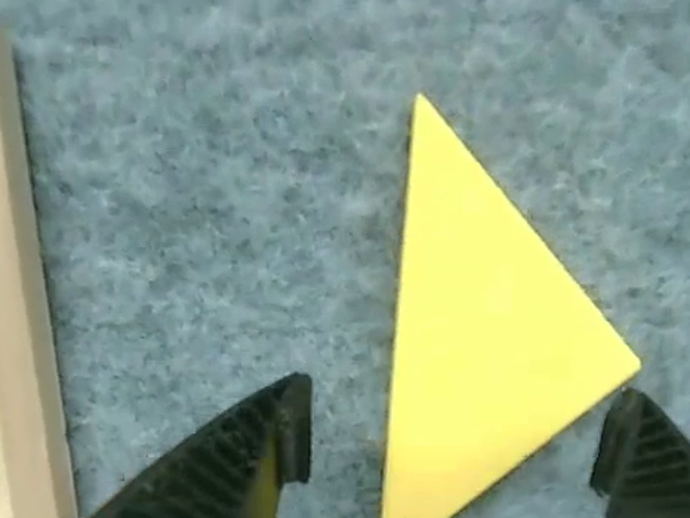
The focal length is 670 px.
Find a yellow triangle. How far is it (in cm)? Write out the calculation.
Position in the image: (507, 352)
Opposite edges: (397, 329), (628, 347)
Size in pixels = √((628 − 397)² + (347 − 329)²) = 232 px
Physical size ≈ 4.4 cm
Depth = focal length × physical size ÷ size in pixels = 670 × 4.4 ÷ 232 = 12.7 cm
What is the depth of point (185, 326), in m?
0.141
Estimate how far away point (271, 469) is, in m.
0.106
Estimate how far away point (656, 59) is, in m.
0.126
